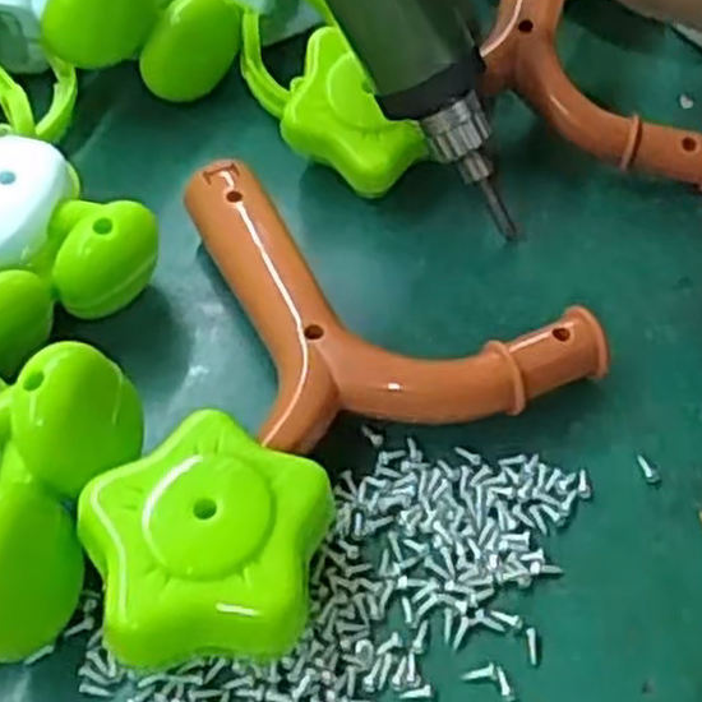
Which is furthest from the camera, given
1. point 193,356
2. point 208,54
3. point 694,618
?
point 208,54

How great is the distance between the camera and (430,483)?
33.0 cm

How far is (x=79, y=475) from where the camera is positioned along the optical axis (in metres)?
0.297

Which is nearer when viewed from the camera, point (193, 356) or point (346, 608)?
point (346, 608)

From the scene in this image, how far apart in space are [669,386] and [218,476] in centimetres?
16.1

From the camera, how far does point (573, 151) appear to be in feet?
1.338

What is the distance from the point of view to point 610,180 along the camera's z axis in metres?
0.406

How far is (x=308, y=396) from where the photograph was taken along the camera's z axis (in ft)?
1.064

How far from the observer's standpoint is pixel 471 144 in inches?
14.26

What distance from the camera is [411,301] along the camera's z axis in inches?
14.87

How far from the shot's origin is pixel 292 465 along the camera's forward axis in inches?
11.76

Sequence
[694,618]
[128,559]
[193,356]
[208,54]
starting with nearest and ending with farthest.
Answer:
[128,559] → [694,618] → [193,356] → [208,54]

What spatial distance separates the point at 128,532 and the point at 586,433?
0.151 metres

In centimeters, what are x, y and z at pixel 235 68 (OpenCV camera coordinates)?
(-5.2, -12.7, 43.8)

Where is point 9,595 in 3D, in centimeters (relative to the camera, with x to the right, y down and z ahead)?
(-9.0, 6.3, 28.6)

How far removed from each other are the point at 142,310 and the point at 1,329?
0.184ft

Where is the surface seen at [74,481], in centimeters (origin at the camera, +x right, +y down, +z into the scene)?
(-7.7, 3.5, 29.6)

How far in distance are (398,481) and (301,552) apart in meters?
0.056

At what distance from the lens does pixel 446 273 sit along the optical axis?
0.387m

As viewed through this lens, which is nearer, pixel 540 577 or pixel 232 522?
pixel 232 522

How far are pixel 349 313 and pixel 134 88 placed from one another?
15.8 centimetres

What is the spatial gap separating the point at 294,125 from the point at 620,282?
0.141 metres

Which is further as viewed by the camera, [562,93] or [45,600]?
[562,93]
